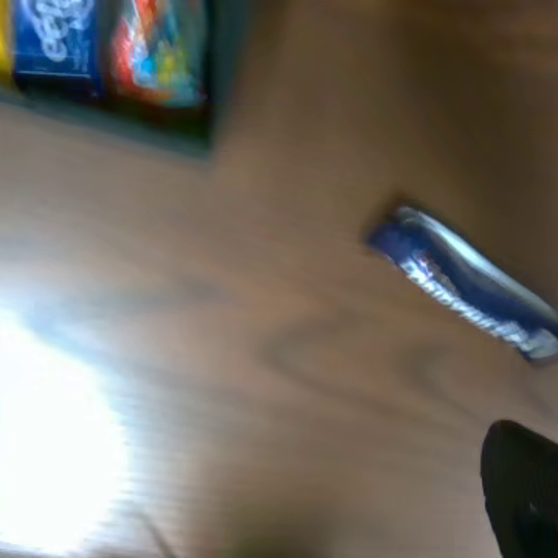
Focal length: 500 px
* **the blue chocolate bar at (447, 268) forward separation from the gripper tips along the tool axis (inches):** 8
* **the blue chocolate bar at (447, 268) L/R of the fingertips:** right
